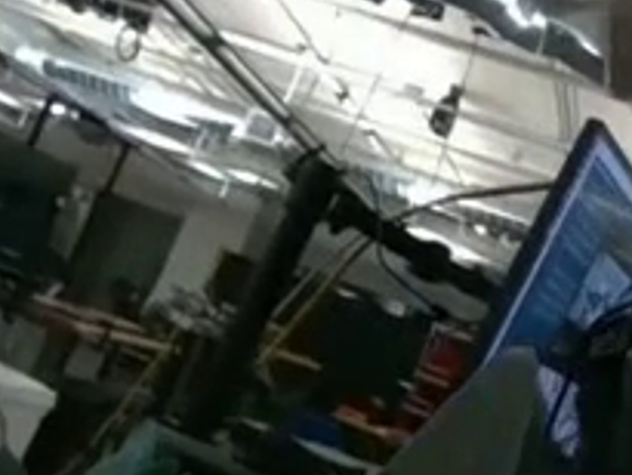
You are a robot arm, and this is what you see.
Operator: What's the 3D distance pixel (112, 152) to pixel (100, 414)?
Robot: 147.7 cm
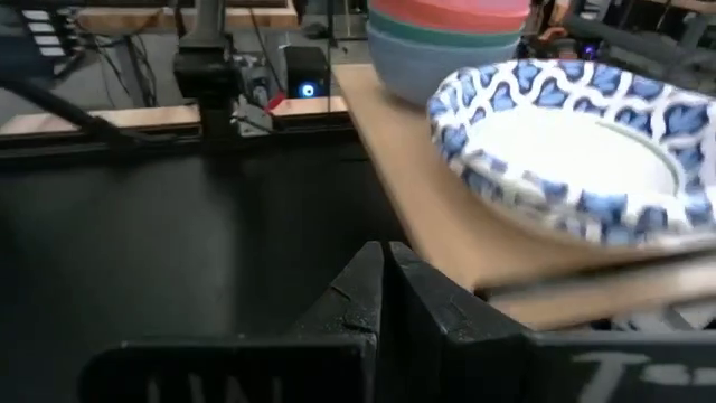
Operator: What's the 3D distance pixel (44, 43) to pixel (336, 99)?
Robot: 150.2 cm
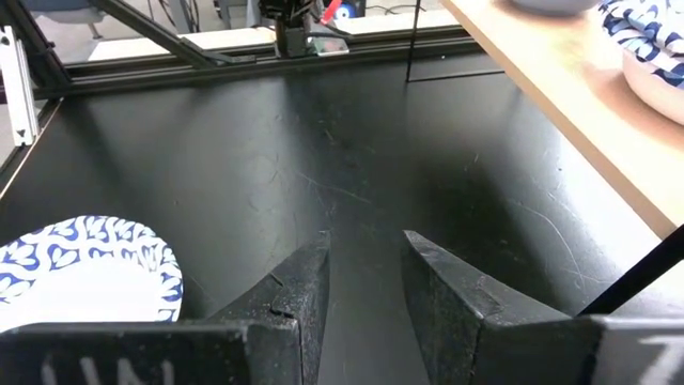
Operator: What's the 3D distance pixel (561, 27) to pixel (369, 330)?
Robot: 31.5 cm
